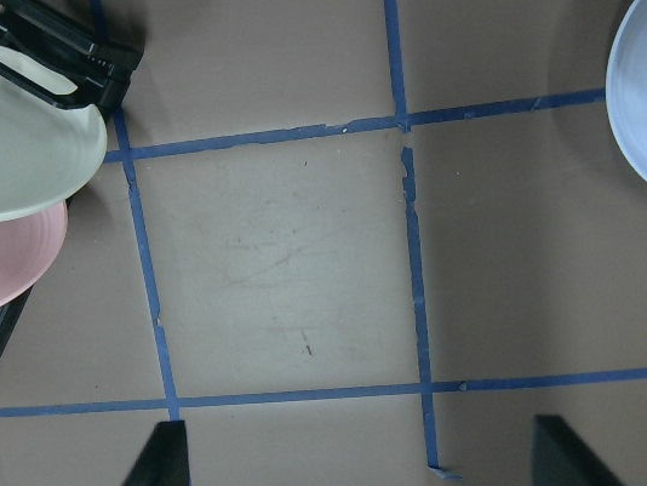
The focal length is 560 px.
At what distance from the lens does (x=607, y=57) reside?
1.431 feet

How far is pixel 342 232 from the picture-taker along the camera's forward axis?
0.489 metres

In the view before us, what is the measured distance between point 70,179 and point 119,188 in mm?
90

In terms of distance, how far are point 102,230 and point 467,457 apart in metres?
0.397

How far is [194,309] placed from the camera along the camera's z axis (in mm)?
520

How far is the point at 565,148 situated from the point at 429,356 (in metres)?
0.212

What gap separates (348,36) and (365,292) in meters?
0.217

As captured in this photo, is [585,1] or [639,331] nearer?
[585,1]

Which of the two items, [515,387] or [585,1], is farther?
[515,387]

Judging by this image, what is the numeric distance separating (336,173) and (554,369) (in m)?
0.258

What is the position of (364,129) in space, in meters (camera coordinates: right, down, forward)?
(0.034, -0.095, 0.466)

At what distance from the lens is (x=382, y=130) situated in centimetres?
46.4

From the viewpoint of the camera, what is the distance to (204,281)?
51.2cm

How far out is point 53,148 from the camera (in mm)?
437

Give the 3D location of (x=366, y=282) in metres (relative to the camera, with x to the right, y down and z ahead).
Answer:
(0.038, 0.035, 0.499)

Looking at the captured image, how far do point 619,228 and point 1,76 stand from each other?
1.728ft

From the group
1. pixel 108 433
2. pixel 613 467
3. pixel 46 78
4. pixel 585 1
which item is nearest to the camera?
pixel 585 1

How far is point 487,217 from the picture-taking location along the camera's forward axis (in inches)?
18.70

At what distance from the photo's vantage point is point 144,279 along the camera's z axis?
1.695ft

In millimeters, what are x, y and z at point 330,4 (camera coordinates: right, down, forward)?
(5, -190, 443)

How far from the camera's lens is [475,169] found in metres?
0.466

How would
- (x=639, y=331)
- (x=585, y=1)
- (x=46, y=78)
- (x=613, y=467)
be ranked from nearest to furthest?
1. (x=585, y=1)
2. (x=46, y=78)
3. (x=639, y=331)
4. (x=613, y=467)

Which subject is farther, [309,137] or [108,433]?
[108,433]
